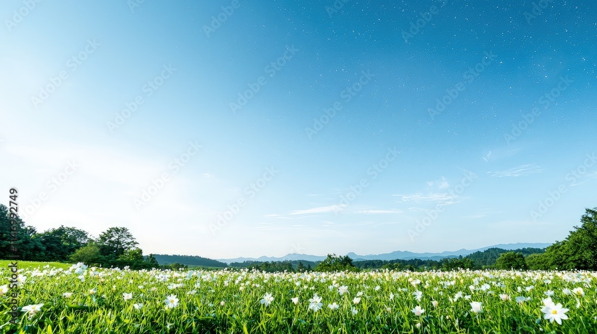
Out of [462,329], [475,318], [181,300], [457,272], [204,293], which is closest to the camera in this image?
[462,329]

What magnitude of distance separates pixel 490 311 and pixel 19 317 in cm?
553

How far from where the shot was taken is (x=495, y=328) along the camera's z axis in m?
2.85

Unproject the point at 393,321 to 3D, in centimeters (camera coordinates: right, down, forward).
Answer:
(112, 183, 338)

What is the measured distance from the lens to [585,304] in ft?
11.8

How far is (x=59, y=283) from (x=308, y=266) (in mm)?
19244

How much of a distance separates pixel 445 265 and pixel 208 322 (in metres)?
64.1

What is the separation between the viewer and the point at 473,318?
321 cm

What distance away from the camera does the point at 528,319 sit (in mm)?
3164

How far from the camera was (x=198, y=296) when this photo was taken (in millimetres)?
4676

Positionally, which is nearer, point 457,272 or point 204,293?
point 204,293

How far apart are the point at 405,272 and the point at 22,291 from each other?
32.6 feet

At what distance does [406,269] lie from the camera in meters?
12.6

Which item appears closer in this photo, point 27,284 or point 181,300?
point 181,300

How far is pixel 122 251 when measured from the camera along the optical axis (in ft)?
185

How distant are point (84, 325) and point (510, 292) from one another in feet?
20.1

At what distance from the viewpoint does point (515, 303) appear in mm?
3885

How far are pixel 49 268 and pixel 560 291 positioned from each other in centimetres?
1245

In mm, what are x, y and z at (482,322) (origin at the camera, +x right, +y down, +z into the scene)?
(1980, 1677, 3084)

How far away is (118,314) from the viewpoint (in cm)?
342

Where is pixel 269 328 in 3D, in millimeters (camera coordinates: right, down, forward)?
(-321, 1795, 3166)

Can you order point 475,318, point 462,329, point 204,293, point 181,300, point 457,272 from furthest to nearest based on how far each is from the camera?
point 457,272, point 204,293, point 181,300, point 475,318, point 462,329

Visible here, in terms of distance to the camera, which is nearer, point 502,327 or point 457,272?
point 502,327
